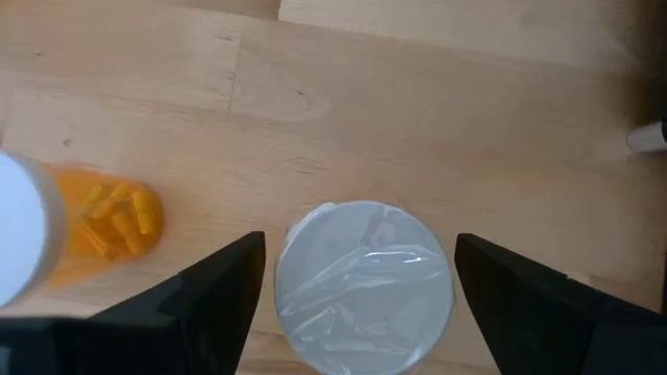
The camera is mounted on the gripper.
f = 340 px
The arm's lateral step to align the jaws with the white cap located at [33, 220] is 3.3 inches to the left.
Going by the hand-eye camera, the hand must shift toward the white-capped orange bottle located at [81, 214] up.
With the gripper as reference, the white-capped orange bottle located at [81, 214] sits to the left.
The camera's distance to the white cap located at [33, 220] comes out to 3.3 inches.
